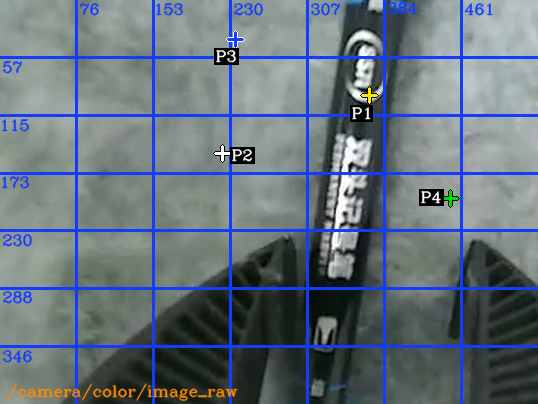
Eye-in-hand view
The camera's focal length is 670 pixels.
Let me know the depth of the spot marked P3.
12.5 centimeters

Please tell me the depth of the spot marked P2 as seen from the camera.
12.8 centimeters

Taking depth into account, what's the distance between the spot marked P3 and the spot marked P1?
2.9 centimeters

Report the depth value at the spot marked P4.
12.0 centimeters

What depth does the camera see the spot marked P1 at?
11.3 centimeters

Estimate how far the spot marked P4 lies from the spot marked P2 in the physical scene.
4.4 centimeters

